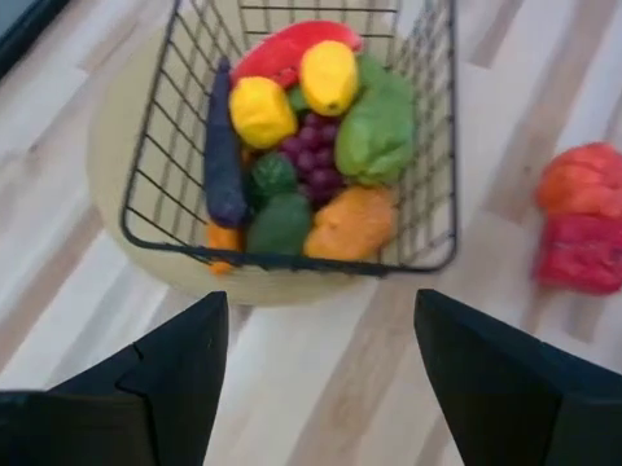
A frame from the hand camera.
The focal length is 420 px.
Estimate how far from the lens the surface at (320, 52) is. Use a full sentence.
The surface at (320, 52) is at a depth of 0.357 m.
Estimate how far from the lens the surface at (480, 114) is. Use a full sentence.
The surface at (480, 114) is at a depth of 0.441 m.
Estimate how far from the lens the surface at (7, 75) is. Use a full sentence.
The surface at (7, 75) is at a depth of 0.468 m.
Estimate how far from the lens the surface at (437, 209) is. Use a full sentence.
The surface at (437, 209) is at a depth of 0.409 m.
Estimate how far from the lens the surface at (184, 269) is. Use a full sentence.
The surface at (184, 269) is at a depth of 0.391 m.
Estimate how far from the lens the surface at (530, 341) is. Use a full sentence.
The surface at (530, 341) is at a depth of 0.078 m.
